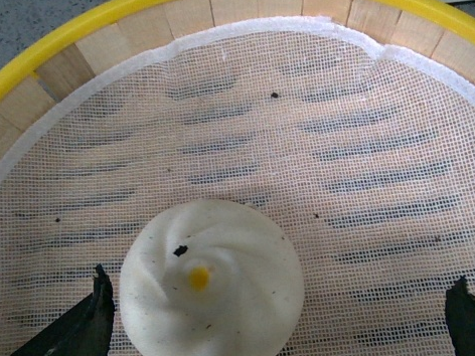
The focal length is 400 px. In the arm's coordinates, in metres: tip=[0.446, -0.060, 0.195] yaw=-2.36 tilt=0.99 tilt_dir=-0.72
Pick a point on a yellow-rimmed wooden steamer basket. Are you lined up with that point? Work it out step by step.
Yellow-rimmed wooden steamer basket: pixel (140, 22)
Spot straight below the gripper: (274, 310)
Offset right in the picture ≈ -0.047 m
Offset up in the picture ≈ 0.104 m
Picture right, in the arm's axes = (cos(yaw), sin(yaw)) = (cos(-2.36), sin(-2.36)) = (-0.710, -0.704)
Picture up, in the arm's axes = (-sin(yaw), cos(yaw)) = (0.704, -0.710)
Move = offset right · picture right + offset up · picture up = -0.047 · (-0.710, -0.704) + 0.104 · (0.704, -0.710) = (0.107, -0.041) m
Target = tip + move = (0.446, -0.060) + (0.107, -0.041) = (0.553, -0.101) m
Length of the move = √(0.107² + (-0.041)²) = 0.115 m
Lined up (within 0.02 m)? 0.115 ≥ 0.02, so no
